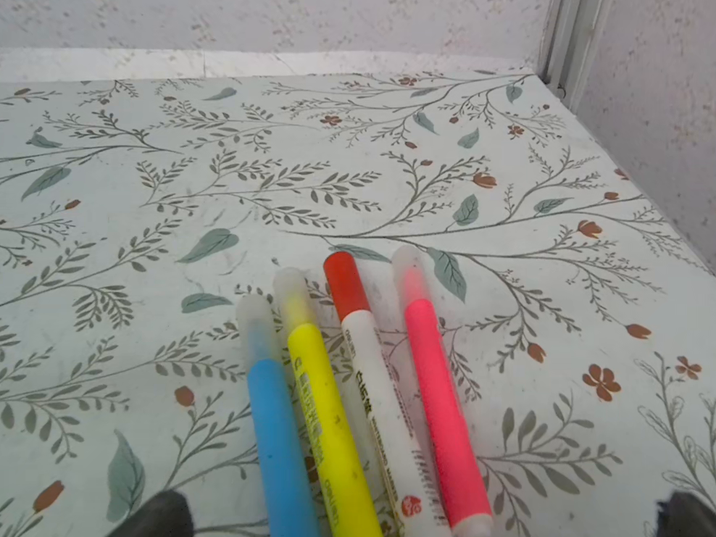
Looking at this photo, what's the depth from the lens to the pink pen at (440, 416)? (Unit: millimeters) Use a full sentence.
The distance from the camera to the pink pen at (440, 416) is 188 millimetres.

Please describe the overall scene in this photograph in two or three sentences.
Four pens or markers lie side by side on a pale surface patterned with leafy branches and small reddish-brown flowers. One is blue, one yellow, one white with a red cap, and one pink. Light speckled walls stand behind and to the right of the surface, and two dark, blurred gripper tips appear at the bottom corners.

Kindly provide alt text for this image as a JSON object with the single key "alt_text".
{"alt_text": "A row of colourful pens or markers resting on a pale surface with a botanical pattern"}

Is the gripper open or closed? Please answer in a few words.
The gripper is open.

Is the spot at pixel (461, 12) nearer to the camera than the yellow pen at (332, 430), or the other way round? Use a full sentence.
Between the yellow pen at (332, 430) and the spot at pixel (461, 12), the one that comes first in depth is the yellow pen at (332, 430).

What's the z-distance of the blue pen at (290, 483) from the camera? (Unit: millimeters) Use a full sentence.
The range from the camera to the blue pen at (290, 483) is 174 millimetres.

